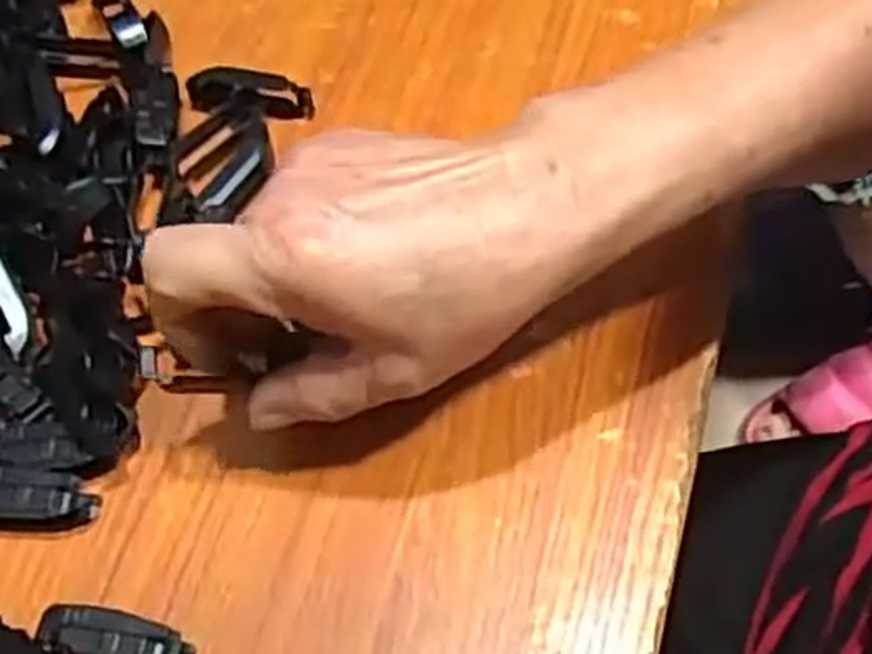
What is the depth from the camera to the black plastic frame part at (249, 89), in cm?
47.3
